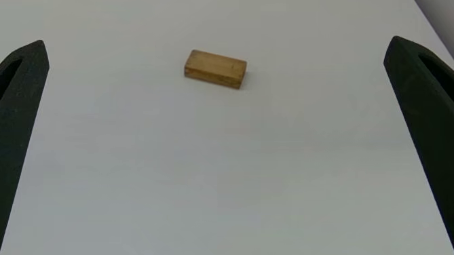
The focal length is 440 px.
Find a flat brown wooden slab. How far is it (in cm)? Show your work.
Position in the image: (214, 68)
Edges: (185, 62), (244, 76)
Size in the image = √((244 - 185)² + (76 - 62)²) = 61 px
Physical size ≈ 6.0 cm
Distance = focal length × physical size / size in the image = 440 × 6.0 / 61 = 43.3 cm
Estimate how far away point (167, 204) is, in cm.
33.1
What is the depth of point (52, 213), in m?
0.328
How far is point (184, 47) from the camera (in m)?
0.477
